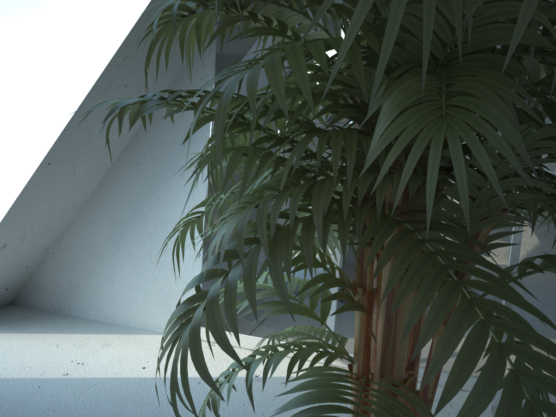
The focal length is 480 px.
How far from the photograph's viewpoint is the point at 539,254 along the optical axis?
7.64ft

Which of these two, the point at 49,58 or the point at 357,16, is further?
the point at 49,58

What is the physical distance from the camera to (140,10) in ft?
5.26

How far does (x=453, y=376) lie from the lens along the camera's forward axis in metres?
0.41

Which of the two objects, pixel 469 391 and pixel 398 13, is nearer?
pixel 398 13

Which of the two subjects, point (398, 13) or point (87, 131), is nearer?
point (398, 13)

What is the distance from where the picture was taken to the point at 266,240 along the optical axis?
0.52m

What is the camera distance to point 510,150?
0.41 m

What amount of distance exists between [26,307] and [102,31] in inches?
57.3

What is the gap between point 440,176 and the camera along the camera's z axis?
22.1 inches

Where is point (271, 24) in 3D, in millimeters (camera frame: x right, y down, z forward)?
(-10, -271, 710)

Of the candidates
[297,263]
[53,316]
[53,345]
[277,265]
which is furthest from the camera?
[53,316]

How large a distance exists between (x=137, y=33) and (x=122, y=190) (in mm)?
765

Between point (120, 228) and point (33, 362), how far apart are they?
2.17 ft

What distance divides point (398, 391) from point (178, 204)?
1.62 metres

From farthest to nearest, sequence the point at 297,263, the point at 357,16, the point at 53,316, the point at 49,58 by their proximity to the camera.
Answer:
the point at 53,316
the point at 49,58
the point at 297,263
the point at 357,16

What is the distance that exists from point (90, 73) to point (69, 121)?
0.63 feet

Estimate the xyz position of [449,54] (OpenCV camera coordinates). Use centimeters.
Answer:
(18, -16, 51)

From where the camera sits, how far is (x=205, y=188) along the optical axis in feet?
6.77

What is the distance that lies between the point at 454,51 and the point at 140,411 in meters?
1.43

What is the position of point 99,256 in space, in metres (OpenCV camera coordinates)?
(-0.83, 0.22, 2.24)

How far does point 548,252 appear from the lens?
7.49 ft

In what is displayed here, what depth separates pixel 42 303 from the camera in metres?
2.35
